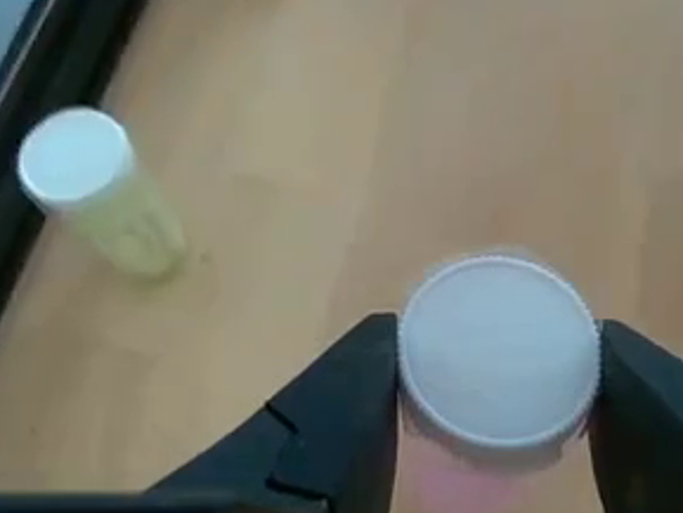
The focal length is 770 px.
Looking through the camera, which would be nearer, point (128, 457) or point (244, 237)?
point (128, 457)

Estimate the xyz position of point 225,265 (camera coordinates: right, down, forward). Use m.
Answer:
(-0.036, 0.003, 0.251)

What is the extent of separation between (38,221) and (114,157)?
76 mm

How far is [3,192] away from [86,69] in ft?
0.171

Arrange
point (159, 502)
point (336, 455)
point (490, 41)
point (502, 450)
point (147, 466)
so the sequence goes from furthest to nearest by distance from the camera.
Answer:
point (490, 41) → point (147, 466) → point (502, 450) → point (336, 455) → point (159, 502)

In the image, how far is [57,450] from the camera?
0.234 m

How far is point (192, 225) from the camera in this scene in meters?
0.258

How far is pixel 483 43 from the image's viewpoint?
275 millimetres

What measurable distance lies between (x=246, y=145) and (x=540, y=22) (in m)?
0.117

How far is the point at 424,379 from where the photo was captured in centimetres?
9.5

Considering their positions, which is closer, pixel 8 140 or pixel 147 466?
pixel 147 466

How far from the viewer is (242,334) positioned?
24.2cm

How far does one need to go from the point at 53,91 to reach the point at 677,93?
217mm

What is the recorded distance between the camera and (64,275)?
0.255m

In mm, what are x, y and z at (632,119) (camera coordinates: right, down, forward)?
(102, -48, 256)

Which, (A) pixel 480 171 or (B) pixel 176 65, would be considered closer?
(A) pixel 480 171

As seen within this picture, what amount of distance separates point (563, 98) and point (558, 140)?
18mm

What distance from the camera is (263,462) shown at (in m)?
0.066

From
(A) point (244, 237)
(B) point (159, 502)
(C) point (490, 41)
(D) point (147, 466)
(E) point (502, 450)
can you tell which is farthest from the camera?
(C) point (490, 41)

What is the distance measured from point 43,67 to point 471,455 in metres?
0.230

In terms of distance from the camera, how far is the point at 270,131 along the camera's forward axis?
0.269 metres

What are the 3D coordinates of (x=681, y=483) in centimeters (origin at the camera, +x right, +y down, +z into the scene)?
(3.3, 2.2, 7.1)

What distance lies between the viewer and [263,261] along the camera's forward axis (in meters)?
0.250
